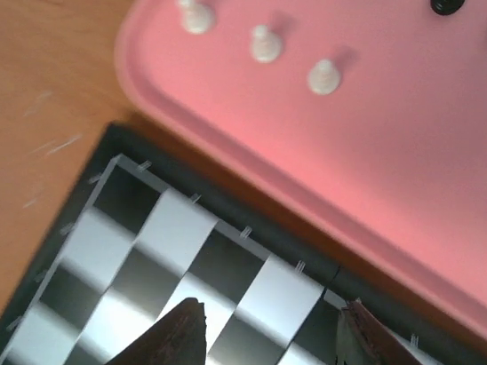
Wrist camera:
The distance from the camera to the pink tray at (421, 165) is 18 cm.
From the viewpoint of this photo, the white pawn at (324, 77) is 18 cm away.
